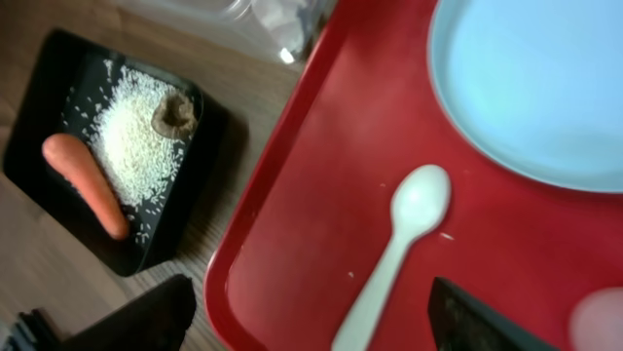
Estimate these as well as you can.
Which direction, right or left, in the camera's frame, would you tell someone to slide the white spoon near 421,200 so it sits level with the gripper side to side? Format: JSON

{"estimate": "left"}

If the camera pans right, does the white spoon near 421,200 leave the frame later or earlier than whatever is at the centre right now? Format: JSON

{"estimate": "later"}

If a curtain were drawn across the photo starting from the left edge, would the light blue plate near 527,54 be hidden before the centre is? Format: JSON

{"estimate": "no"}

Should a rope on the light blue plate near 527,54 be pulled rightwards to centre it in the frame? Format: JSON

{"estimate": "no"}

